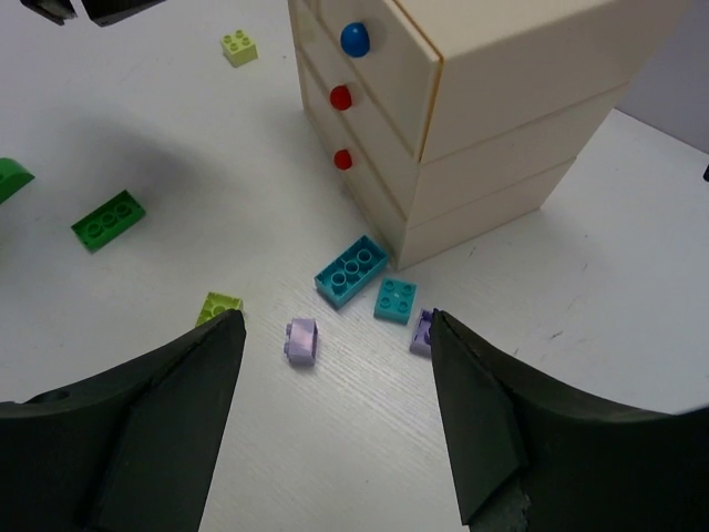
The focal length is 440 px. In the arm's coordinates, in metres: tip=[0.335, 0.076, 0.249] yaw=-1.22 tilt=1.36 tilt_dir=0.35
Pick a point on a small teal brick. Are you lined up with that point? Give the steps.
Small teal brick: pixel (396, 300)
Where the gripper would land if it went straight down: (343, 420)
Gap right in the image ≈ 0.045 m
Gap up in the image ≈ 0.099 m
Image right, in the arm's axes = (cos(yaw), sin(yaw)) = (cos(-1.22), sin(-1.22)) = (0.344, -0.939)
Image up, in the arm's axes = (-sin(yaw), cos(yaw)) = (0.939, 0.344)
Move = gap right · image right + gap up · image up = 0.045 · (0.344, -0.939) + 0.099 · (0.939, 0.344) = (0.108, -0.008) m
Target = tip + move = (0.335, 0.076) + (0.108, -0.008) = (0.443, 0.068) m
Length of the move = √(0.108² + (-0.008)²) = 0.108 m
Lined up (within 0.02 m)? 0.108 ≥ 0.02, so no
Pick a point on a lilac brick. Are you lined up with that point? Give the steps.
Lilac brick: pixel (301, 340)
Where the gripper would land if it went straight down: (343, 420)
Gap right in the image ≈ -0.035 m
Gap up in the image ≈ 0.058 m
Image right, in the arm's axes = (cos(yaw), sin(yaw)) = (cos(-1.22), sin(-1.22)) = (0.344, -0.939)
Image up, in the arm's axes = (-sin(yaw), cos(yaw)) = (0.939, 0.344)
Move = gap right · image right + gap up · image up = -0.035 · (0.344, -0.939) + 0.058 · (0.939, 0.344) = (0.042, 0.053) m
Target = tip + move = (0.335, 0.076) + (0.042, 0.053) = (0.377, 0.129) m
Length of the move = √(0.042² + 0.053²) = 0.068 m
Lined up (within 0.02 m)? 0.068 ≥ 0.02, so no
